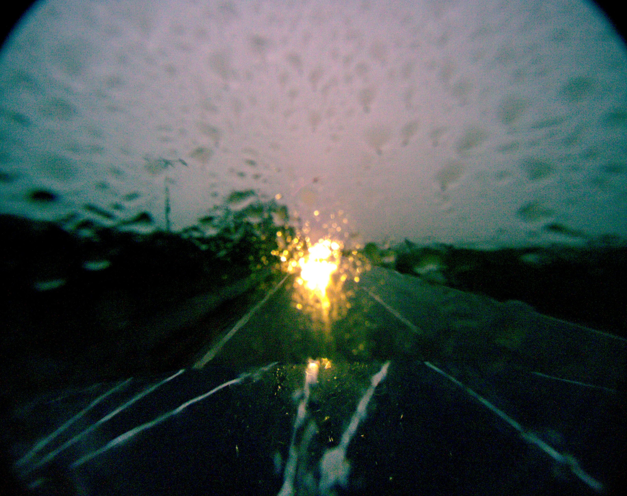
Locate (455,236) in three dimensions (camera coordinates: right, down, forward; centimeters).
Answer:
(147, -14, 229)

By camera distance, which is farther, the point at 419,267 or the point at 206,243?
the point at 419,267

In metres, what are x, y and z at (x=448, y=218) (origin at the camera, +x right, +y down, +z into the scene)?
(1.23, -0.30, 2.02)

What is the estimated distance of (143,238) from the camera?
13357 mm

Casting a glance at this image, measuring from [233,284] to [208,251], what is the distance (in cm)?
592

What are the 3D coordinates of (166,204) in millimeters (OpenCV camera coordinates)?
(-19526, -6082, 29019)

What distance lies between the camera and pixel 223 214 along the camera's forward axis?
30.3 meters

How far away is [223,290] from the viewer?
1102 cm

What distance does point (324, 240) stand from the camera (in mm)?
2460

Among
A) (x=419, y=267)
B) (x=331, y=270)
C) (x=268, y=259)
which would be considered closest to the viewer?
(x=331, y=270)

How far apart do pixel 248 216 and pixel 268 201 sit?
953 centimetres

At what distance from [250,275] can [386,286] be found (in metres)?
10.7

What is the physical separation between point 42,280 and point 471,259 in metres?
56.2

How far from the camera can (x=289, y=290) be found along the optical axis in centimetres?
895

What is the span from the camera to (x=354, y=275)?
13.6 metres

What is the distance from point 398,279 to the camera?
12.0 metres

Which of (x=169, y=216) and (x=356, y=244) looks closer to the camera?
(x=356, y=244)

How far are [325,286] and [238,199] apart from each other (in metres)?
23.9

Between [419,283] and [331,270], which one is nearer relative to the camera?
[419,283]

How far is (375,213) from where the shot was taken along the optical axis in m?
2.43

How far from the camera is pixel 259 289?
33.2 feet

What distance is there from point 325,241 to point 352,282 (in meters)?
8.56

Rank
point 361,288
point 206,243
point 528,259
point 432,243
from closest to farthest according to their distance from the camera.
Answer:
point 432,243, point 361,288, point 206,243, point 528,259
